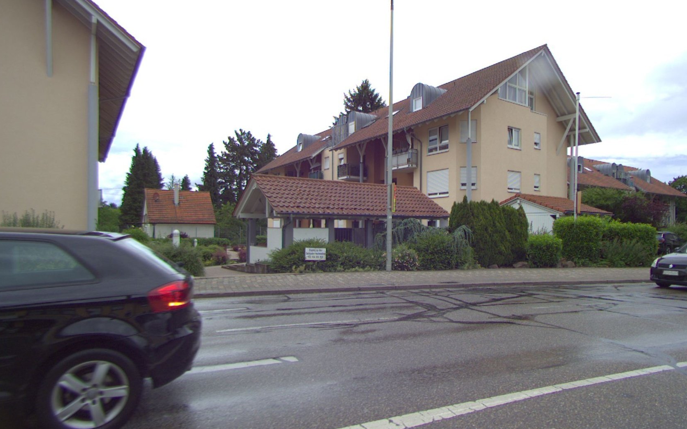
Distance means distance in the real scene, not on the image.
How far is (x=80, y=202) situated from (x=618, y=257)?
21259 millimetres

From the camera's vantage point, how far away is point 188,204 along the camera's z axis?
53.7 m

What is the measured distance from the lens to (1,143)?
569 inches

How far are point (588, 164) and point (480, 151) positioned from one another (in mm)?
39452

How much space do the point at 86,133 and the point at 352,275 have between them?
11.5m

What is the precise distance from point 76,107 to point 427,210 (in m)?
14.5

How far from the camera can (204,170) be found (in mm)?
71181

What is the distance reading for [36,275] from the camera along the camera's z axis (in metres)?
2.82

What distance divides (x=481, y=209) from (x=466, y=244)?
6.96ft

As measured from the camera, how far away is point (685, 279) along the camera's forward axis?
35.1ft

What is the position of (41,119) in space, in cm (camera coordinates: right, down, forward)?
(-1092, -329, 1507)

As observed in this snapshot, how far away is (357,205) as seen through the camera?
52.9ft

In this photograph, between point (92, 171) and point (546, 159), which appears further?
point (546, 159)

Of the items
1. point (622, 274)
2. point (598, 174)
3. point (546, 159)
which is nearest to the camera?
point (622, 274)

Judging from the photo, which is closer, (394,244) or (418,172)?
(394,244)

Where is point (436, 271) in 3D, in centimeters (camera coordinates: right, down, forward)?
(294, 174, 1274)

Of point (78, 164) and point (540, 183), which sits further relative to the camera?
point (540, 183)

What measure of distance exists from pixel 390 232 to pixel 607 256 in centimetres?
916

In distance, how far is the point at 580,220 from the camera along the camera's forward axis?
1663cm

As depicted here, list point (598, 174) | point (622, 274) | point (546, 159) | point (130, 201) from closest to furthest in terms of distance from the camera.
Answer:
point (622, 274) → point (546, 159) → point (598, 174) → point (130, 201)

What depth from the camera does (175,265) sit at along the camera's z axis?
10.7ft

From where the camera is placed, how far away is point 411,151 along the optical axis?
90.7ft

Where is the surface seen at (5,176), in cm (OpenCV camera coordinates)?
(-1176, -128, 1449)
